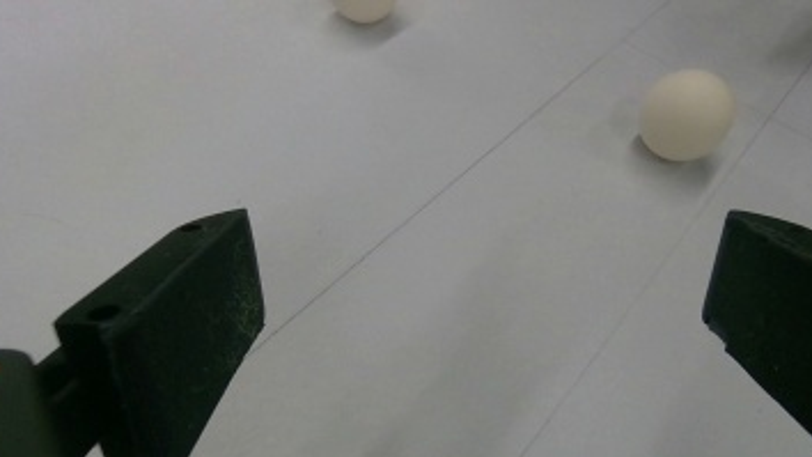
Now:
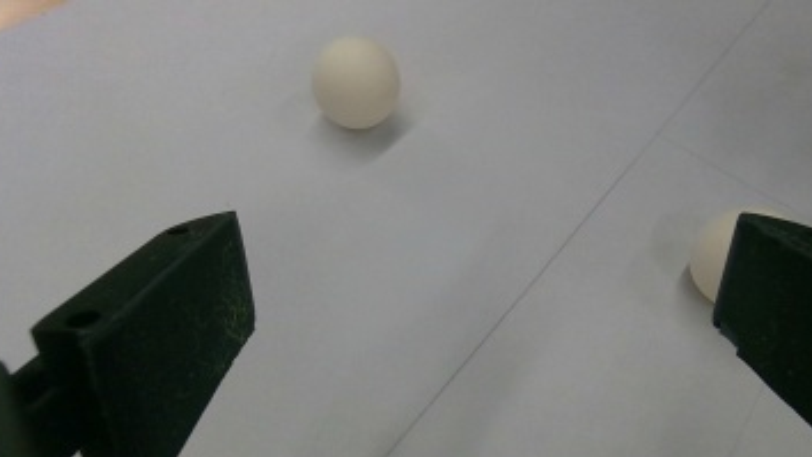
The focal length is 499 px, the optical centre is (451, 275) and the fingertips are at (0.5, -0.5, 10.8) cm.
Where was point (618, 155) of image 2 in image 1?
[586, 53]
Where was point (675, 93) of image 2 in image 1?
[642, 11]
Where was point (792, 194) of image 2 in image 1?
[736, 88]
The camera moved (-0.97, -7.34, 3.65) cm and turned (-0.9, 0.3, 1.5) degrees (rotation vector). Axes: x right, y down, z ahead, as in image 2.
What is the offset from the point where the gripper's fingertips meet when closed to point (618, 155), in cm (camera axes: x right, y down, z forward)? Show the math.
Same point in image 1: (586, 53)
Lens distortion: small
Without the rotation = (586, 53) rotated by (0.9, -0.3, -1.5) degrees = (578, 40)
Parallax in y = 40 - 155 = -115 px
Pixels from centre = 40 - 275 = -235 px
Depth = (focal length * move down - pixels from centre * move ahead) / parallax = (499 * (-7.34) - (-235) * 3.65) / (-115) = (-3662.66 - (-857.75)) / (-115) = -2804.91 / (-115) = 24.4 cm
Right of the camera = (x - centre x) * depth / focal length = (618 - 451) * 24.4 / 499 = 8.2 cm
Down from the camera = (y - centre y) * depth / focal length = (155 - 275) * 24.4 / 499 = -5.9 cm
From the fingertips = (right, down, depth) - fingertips = (8.2, -5.9, 24.4) - (0.5, -0.5, 10.8) = (7.7, -5.4, 13.6) cm
Between the fingers? no
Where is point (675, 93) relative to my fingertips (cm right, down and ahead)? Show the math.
Same point in image 1: (642, 11)
Lens distortion: small
Without the rotation = (642, 11) rotated by (0.9, -0.3, -1.5) degrees = (634, -4)
Parallax in y = -4 - 93 = -97 px
Pixels from centre = -4 - 275 = -279 px
Depth = (focal length * move down - pixels from centre * move ahead) / parallax = (499 * (-7.34) - (-279) * 3.65) / (-97) = (-3662.66 - (-1018.35)) / (-97) = -2644.31 / (-97) = 27.3 cm
Right of the camera = (x - centre x) * depth / focal length = (675 - 451) * 27.3 / 499 = 12.3 cm
Down from the camera = (y - centre y) * depth / focal length = (93 - 275) * 27.3 / 499 = -10.0 cm
From the fingertips = (right, down, depth) - fingertips = (12.3, -10.0, 27.3) - (0.5, -0.5, 10.8) = (11.8, -9.5, 16.5) cm
Between the fingers? no
